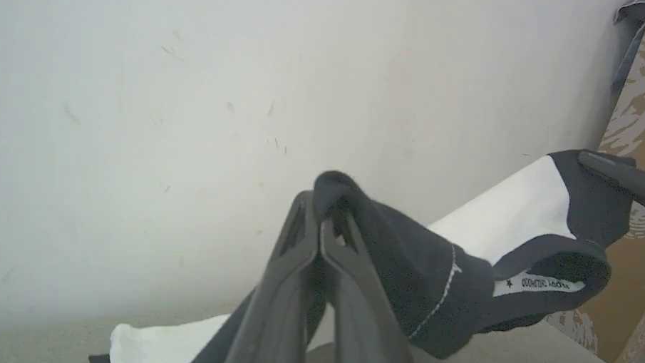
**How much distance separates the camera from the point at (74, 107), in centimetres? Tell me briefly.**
The point at (74, 107) lies at roughly 43 centimeters from the camera.

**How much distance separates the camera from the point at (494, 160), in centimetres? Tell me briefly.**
The point at (494, 160) lies at roughly 82 centimeters from the camera.

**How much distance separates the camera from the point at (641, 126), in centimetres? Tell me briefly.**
The point at (641, 126) lies at roughly 82 centimeters from the camera.

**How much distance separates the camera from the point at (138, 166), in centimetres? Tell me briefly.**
The point at (138, 166) lies at roughly 49 centimeters from the camera.

